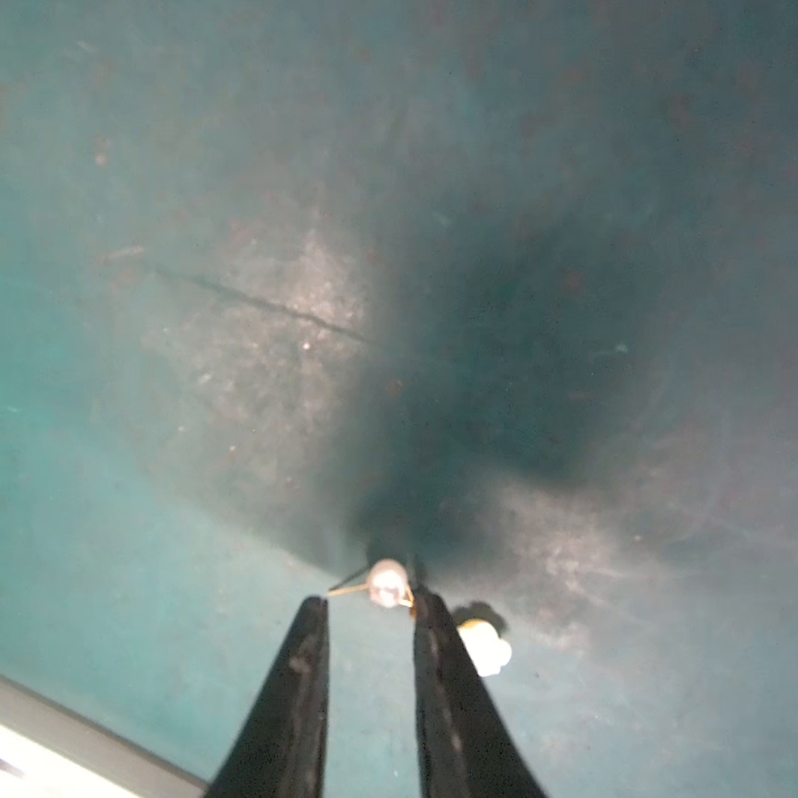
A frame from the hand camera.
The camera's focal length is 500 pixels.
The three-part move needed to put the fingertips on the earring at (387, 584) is 0.6 cm right, 0.3 cm up and 0.7 cm forward.
